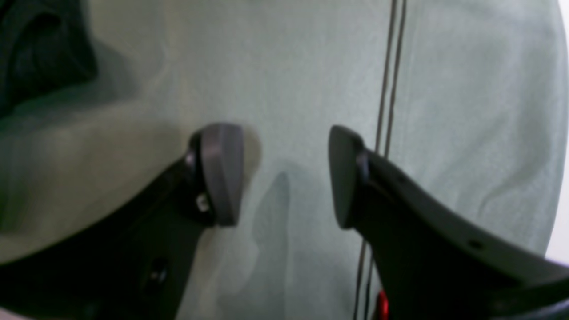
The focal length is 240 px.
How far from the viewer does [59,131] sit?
0.126m

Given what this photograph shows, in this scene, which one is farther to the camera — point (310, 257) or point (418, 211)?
point (310, 257)

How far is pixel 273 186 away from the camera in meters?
0.157

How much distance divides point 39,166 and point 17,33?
0.065 metres

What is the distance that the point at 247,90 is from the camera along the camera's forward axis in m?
0.145

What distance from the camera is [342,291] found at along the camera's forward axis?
180 millimetres

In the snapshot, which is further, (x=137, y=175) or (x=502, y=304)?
(x=137, y=175)

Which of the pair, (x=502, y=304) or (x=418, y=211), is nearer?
(x=502, y=304)

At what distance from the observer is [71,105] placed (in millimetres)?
126

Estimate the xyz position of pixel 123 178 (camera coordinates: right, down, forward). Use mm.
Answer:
(-91, 10, 137)

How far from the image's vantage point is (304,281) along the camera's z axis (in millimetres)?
172

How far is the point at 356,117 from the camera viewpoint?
0.164 meters

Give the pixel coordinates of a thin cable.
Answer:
[389, 134]

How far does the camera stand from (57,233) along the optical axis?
0.132 m

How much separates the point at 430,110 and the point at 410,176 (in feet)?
0.164

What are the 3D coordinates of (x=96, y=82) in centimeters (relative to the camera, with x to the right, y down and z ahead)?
(-9.9, -4.1, 12.7)

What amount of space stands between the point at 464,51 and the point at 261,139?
163 millimetres

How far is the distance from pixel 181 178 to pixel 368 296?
174 mm
